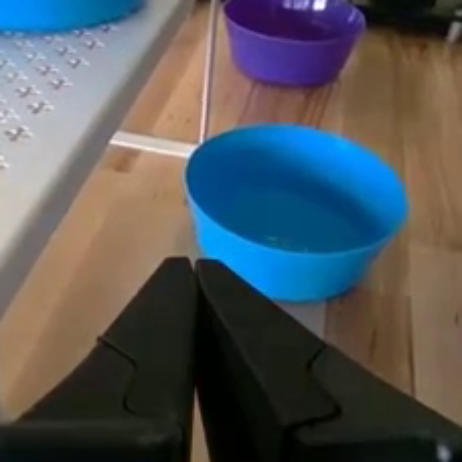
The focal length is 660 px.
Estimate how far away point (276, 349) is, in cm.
7.3
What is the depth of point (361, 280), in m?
0.368
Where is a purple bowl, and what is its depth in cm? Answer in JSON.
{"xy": [274, 13], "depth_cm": 60.3}
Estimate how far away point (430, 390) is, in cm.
31.0
